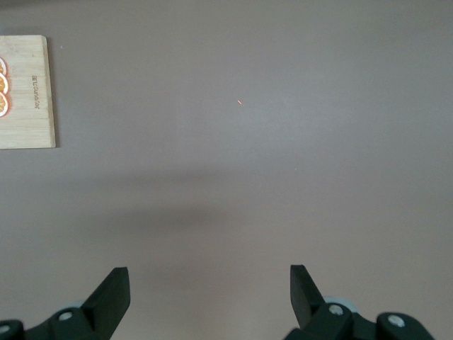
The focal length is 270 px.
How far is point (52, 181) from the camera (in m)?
0.626
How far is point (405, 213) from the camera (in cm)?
62.1
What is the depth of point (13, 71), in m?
0.587
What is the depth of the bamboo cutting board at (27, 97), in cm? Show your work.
Physical size ≈ 24.0 cm
Opposite edges: (27, 35), (27, 147)
Size in pixels = 147 − 35 = 112 px
Distance = focal length × physical size / size in pixels = 270 × 24.0 / 112 = 57.9 cm
